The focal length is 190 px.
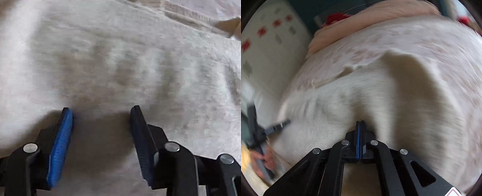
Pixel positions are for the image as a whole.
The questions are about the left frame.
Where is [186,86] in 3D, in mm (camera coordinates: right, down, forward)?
(52, -8, 144)

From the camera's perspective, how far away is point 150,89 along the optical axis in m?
0.137

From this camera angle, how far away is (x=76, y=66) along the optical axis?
13.0 centimetres

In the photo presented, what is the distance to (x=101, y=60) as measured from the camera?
136mm

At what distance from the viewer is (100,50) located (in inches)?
5.44

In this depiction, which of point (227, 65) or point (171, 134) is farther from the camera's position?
point (227, 65)

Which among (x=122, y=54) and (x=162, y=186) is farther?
(x=122, y=54)

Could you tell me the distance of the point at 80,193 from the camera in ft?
0.348

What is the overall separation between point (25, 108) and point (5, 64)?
34 millimetres

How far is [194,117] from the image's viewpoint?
13.6cm

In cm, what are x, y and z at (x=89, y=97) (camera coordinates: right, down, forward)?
(-2.1, 0.0, 12.6)

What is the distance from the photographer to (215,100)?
0.147 meters

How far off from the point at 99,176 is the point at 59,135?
43mm

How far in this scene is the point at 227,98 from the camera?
0.151 meters

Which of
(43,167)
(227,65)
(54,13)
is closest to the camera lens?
(43,167)

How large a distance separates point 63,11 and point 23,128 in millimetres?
101

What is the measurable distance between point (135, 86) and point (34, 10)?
0.332 ft
